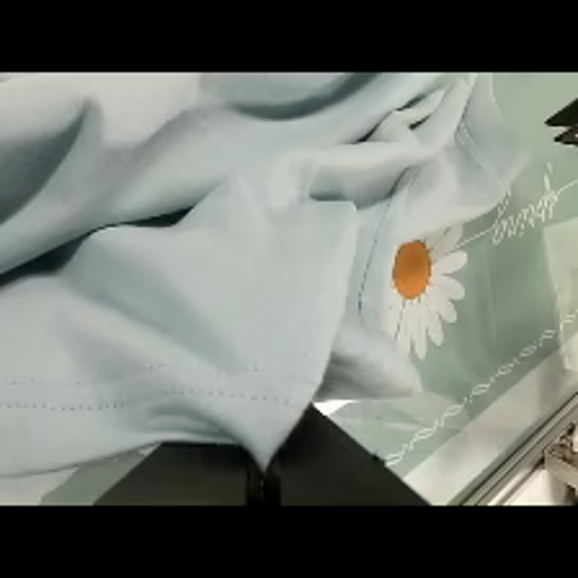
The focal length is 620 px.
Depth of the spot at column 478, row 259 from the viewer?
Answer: 44.6 cm
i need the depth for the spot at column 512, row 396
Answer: 49.5 cm
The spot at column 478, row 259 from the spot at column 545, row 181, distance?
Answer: 10.5 cm
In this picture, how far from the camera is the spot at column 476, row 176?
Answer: 42.6 cm
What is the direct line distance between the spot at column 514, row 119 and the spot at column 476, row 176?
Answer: 6.8 cm
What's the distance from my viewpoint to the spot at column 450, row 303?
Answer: 43.0 cm
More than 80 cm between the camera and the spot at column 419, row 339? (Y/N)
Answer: N
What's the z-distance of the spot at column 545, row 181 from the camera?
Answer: 49.2 cm
